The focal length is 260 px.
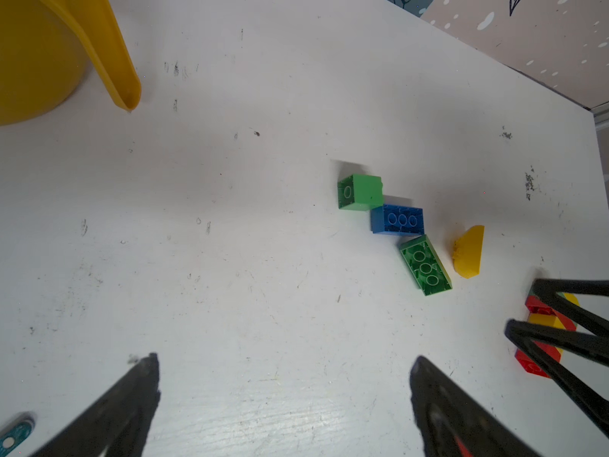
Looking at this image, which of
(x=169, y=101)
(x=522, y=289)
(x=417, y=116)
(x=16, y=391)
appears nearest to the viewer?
(x=16, y=391)

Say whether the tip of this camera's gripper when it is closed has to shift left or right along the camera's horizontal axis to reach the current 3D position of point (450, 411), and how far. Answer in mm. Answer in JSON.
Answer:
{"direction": "right", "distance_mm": 50}

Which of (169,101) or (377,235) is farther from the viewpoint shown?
(377,235)

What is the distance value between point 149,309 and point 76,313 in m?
0.051

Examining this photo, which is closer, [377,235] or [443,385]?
[443,385]

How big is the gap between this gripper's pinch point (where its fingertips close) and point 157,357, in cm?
16.9

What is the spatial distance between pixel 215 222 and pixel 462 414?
0.718 feet

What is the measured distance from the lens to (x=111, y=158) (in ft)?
0.688

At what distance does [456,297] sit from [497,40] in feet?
1.517

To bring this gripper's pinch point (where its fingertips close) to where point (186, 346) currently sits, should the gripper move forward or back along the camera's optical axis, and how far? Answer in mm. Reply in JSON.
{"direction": "forward", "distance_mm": 122}

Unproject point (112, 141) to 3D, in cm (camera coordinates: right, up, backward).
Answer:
(-17.0, 7.2, -21.1)

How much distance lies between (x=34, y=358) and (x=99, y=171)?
5.52 inches

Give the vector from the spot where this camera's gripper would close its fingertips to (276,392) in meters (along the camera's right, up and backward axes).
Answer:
(-0.020, -0.098, -0.152)

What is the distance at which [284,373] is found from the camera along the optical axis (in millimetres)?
253

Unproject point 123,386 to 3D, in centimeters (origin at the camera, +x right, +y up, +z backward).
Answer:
(-5.5, -4.5, -7.4)

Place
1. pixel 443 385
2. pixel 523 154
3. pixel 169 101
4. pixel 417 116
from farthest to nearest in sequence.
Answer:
1. pixel 523 154
2. pixel 417 116
3. pixel 169 101
4. pixel 443 385

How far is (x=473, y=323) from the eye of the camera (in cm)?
38.0

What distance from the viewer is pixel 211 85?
25.8 cm

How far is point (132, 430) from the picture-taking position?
0.078 metres

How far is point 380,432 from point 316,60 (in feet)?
1.357

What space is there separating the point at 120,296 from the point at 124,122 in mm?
145

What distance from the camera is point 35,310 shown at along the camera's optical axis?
176mm

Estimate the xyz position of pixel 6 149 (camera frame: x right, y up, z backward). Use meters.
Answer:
(-0.233, 0.058, -0.178)

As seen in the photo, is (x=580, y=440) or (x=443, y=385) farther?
(x=580, y=440)

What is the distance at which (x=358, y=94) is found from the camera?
34.6 centimetres

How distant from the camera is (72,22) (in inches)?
4.71

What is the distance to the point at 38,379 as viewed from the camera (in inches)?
6.78
